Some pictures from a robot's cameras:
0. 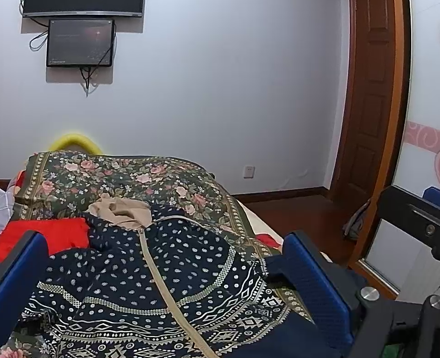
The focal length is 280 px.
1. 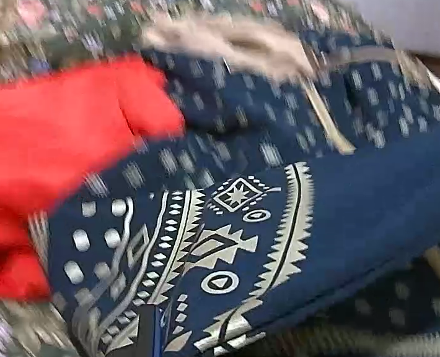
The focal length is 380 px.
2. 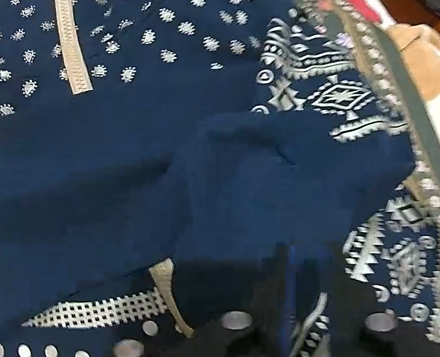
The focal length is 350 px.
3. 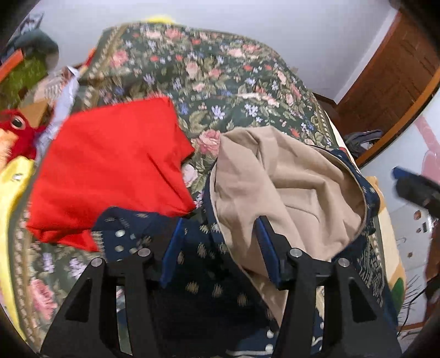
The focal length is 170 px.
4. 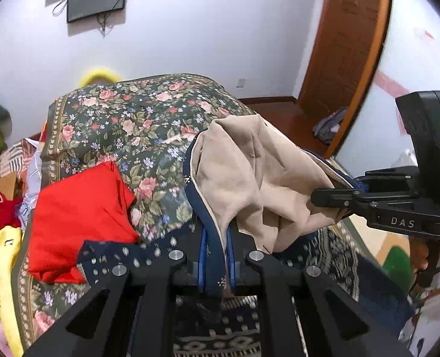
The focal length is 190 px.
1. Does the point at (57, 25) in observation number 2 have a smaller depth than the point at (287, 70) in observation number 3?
yes
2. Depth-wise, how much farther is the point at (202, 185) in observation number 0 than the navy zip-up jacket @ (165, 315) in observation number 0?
~23.8 in
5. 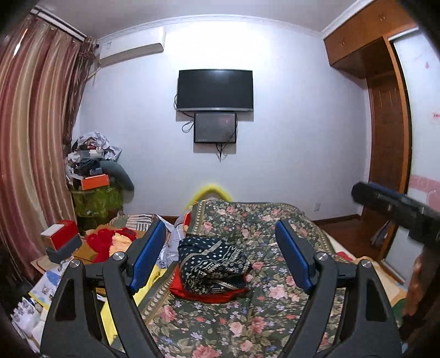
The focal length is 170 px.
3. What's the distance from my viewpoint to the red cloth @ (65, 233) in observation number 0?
~22.7 in
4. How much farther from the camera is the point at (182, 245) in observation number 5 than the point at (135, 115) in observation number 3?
12.6 in
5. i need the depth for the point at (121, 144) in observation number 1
~11.1 in
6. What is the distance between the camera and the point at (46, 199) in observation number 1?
~8.7 in
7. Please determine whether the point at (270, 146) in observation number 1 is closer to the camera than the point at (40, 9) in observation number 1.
yes
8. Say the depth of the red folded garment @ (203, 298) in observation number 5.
~16.2 in
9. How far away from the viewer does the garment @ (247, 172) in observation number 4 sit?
~4.7 in
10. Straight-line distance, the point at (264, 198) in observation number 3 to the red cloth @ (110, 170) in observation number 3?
~7.0 in
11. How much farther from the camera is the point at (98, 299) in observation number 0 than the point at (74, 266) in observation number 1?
8.7 in
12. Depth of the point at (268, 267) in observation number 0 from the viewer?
~23.9 in
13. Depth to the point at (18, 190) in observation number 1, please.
~8.6 in
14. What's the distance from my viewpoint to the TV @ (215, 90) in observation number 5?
~57.4 in
